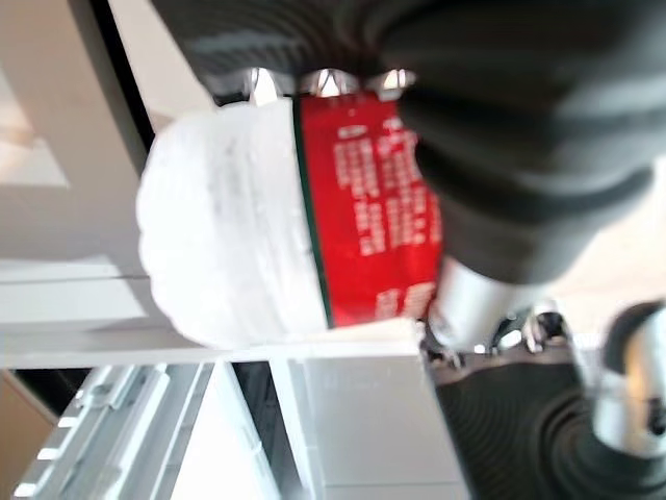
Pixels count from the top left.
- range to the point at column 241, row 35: 3 in
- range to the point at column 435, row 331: 4 in
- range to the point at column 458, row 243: 3 in
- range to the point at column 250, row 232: 3 in
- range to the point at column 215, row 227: 3 in
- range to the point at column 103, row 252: 9 in
